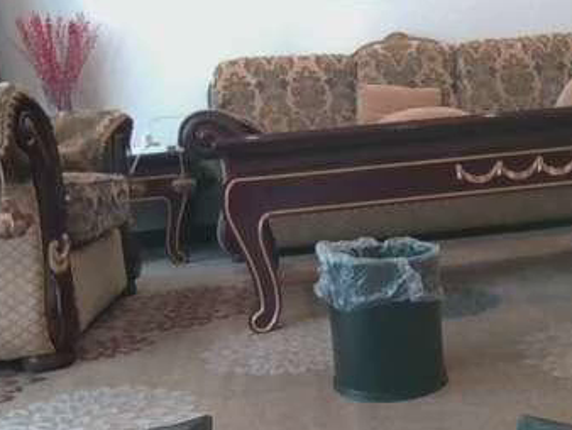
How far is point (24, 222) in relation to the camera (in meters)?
1.42

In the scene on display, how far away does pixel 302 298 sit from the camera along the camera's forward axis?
2.10 metres

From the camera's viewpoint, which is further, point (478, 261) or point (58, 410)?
point (478, 261)

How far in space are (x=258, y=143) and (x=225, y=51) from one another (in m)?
2.27

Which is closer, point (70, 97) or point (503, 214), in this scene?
point (503, 214)

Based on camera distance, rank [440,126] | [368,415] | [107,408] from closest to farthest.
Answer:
[368,415], [107,408], [440,126]

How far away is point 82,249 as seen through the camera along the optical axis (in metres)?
1.89

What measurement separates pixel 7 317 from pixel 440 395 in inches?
39.58

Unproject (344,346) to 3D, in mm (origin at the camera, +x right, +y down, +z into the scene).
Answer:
(110, 246, 1226)

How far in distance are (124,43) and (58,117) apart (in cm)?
154.8

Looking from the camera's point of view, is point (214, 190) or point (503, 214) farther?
point (214, 190)

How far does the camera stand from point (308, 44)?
3822mm

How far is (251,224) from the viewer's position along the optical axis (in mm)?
1748

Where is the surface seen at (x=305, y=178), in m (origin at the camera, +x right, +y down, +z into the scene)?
(0.053, -0.091, 1.736)

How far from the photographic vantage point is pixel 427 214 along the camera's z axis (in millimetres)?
2901

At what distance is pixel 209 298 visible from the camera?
2.26 m

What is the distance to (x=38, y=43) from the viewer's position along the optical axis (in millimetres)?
3554

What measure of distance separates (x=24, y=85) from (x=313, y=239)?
1854 mm

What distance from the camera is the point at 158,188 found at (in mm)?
3026

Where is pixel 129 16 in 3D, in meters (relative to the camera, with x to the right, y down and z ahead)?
(-0.842, -1.071, 3.789)

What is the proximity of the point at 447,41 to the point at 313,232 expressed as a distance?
1.62 m

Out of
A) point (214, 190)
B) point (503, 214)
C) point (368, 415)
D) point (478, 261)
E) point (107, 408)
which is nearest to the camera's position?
point (368, 415)

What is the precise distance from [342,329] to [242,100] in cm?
245.1
